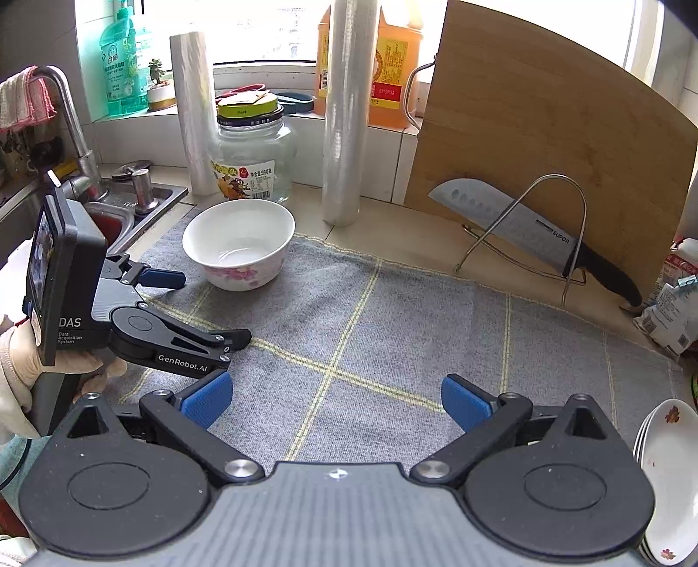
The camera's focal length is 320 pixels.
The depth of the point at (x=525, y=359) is 0.277 m.
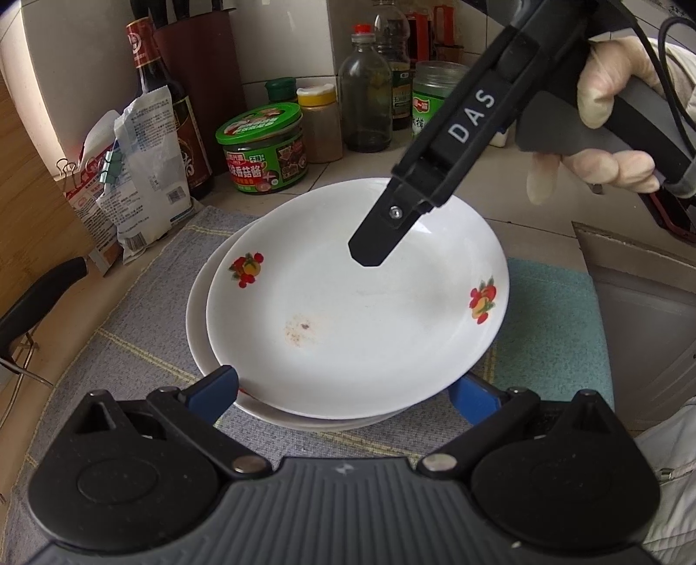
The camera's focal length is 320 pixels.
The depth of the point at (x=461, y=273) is 0.173 m.
